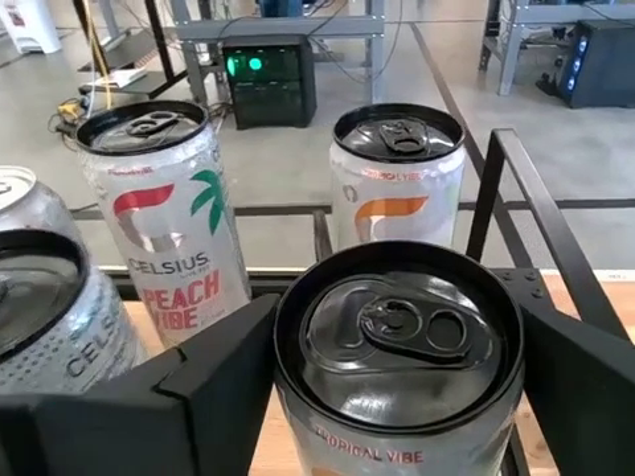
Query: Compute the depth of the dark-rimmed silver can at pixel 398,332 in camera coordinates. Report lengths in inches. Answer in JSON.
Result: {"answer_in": 3.5}
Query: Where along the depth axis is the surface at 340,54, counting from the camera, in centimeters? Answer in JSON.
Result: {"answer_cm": 312.8}
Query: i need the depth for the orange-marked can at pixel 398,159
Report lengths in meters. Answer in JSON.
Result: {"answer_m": 0.157}
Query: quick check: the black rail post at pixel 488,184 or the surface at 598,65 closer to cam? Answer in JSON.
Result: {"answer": "black rail post at pixel 488,184"}
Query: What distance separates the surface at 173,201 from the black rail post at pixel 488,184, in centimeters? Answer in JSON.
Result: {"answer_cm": 16.6}
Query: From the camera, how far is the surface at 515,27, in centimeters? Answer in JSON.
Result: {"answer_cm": 252.4}
